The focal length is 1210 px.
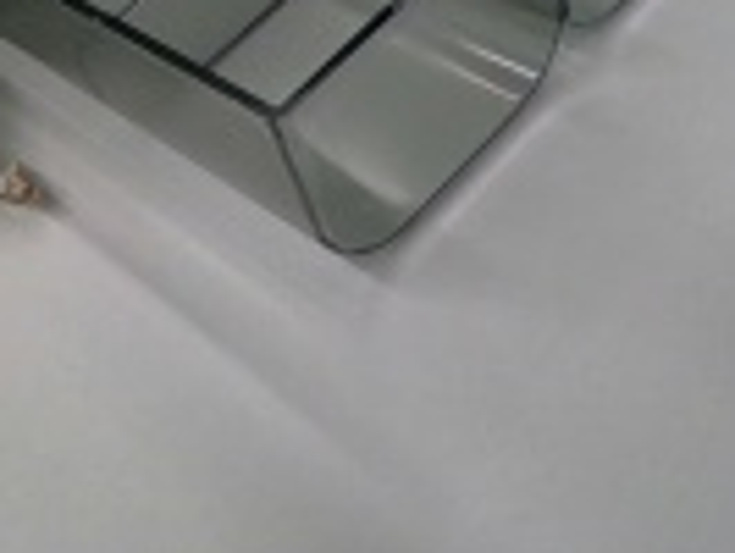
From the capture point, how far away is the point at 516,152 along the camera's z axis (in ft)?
0.69

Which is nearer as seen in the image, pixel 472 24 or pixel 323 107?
pixel 323 107

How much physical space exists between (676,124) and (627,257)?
28mm

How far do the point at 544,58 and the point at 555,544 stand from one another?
0.09 meters

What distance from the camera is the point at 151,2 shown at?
0.827ft

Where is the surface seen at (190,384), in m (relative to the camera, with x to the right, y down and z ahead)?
(-0.029, 0.017, 0.197)

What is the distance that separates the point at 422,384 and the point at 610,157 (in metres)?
0.05

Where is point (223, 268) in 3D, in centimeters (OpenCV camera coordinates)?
(-2.5, -0.2, 20.9)

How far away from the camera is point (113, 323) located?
20.8 cm

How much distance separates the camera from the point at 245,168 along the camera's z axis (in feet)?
0.65

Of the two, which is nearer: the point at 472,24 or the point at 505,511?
the point at 505,511

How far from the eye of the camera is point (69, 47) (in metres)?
0.22

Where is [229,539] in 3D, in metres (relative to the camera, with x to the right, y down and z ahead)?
(-0.021, 0.038, 0.180)

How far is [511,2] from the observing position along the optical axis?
0.20 m

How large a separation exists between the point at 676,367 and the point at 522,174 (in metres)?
0.04

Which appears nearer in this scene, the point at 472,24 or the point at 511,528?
the point at 511,528

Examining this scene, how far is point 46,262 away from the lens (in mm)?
218

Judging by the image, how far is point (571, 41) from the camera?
0.22m

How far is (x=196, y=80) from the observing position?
17.4 cm

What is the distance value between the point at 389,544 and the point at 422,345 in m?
0.03

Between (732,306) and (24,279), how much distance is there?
0.396ft
